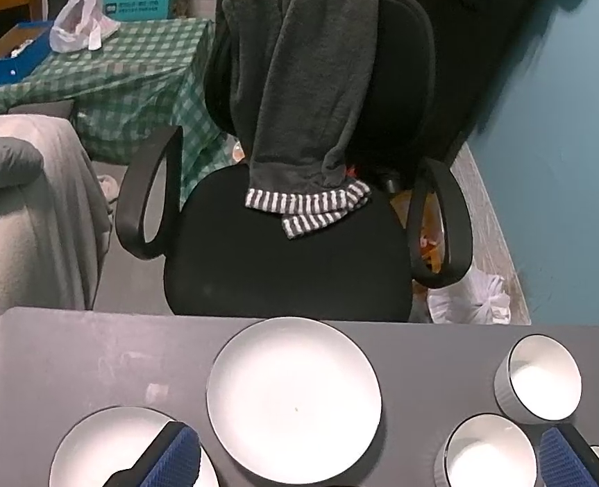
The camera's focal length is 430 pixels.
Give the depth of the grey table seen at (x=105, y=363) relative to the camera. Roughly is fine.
415 millimetres
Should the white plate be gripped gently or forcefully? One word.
Gently
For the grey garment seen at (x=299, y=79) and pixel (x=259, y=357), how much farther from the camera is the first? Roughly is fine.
355 millimetres
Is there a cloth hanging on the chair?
Yes, a dark grey one.
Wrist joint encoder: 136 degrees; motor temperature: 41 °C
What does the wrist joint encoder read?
136 degrees
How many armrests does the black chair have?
Two armrests.
